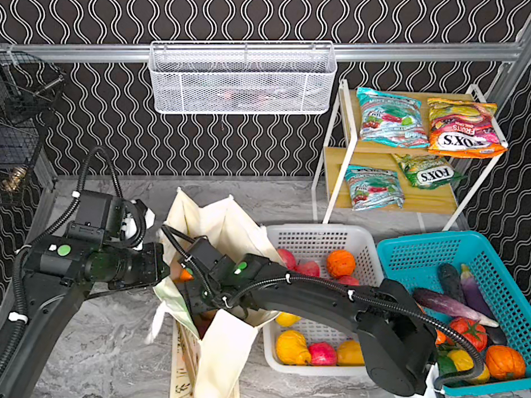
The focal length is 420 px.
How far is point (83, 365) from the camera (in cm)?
88.6
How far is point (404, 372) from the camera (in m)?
0.514
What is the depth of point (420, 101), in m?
0.890
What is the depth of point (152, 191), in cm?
120.7
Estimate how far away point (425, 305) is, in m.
0.950
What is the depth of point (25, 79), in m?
1.015
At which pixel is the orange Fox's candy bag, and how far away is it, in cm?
(456, 128), 80.6 cm
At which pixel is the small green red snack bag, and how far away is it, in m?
(369, 187), 0.933 m
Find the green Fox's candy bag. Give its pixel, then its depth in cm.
(425, 171), 97.8 cm
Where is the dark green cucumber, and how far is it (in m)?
(453, 283), 0.974 m
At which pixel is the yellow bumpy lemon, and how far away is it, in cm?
(291, 348), 84.7 cm
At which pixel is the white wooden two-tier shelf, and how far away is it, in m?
(423, 151), 0.803 m
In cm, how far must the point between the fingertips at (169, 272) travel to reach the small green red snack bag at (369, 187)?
48.6
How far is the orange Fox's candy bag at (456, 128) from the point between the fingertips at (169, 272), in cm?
61.0
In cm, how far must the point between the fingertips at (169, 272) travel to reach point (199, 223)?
12.7
